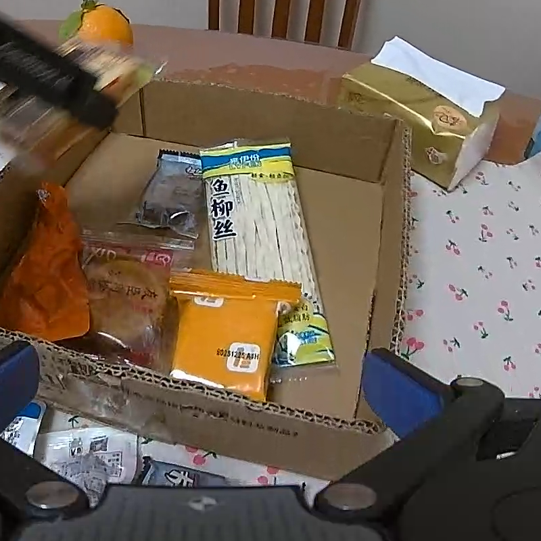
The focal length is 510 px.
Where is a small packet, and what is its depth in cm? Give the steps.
Location: (172, 200)
Opposite edges: (147, 184), (203, 199)
Span in pixels = √((203 - 147)² + (199 - 184)²) = 58 px
Physical span ≈ 4.3 cm
Distance = focal length · physical span / span in pixels = 510 · 4.3 / 58 = 37.8 cm
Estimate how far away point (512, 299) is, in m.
0.32
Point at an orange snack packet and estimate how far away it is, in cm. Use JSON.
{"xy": [225, 341], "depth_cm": 25.4}
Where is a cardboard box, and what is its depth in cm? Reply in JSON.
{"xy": [353, 161], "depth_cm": 38.3}
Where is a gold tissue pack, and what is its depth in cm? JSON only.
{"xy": [450, 139], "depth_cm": 37.0}
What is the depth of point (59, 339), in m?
0.27
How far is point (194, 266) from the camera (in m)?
0.32
